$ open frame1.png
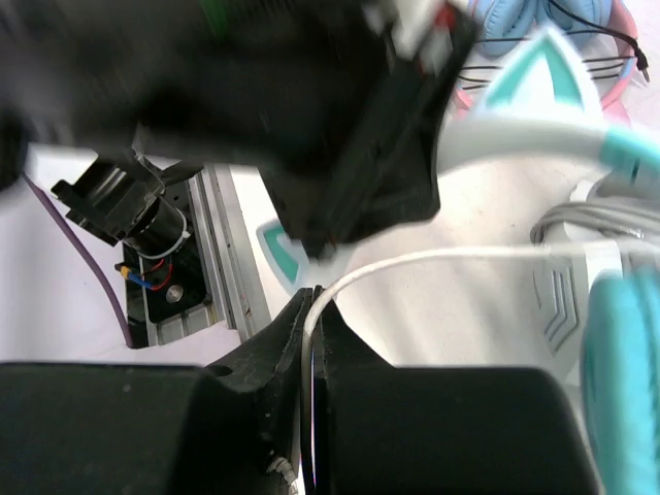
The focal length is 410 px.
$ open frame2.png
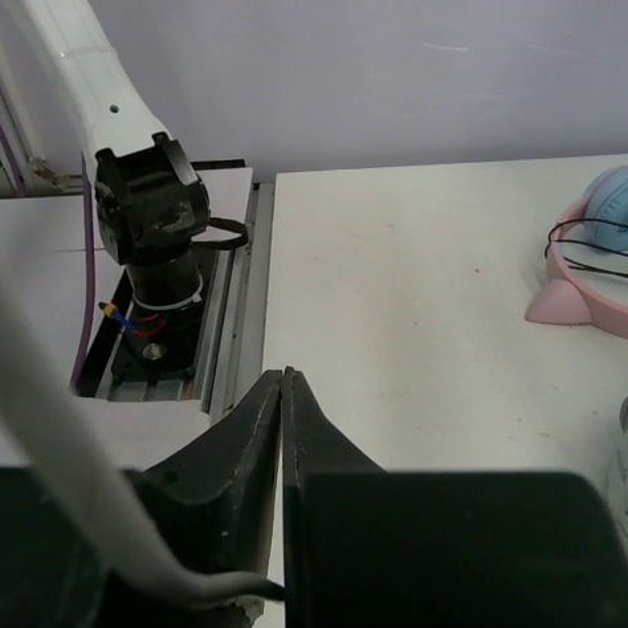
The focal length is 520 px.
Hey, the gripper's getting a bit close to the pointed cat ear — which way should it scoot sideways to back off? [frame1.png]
Left
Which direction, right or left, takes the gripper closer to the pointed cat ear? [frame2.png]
Right
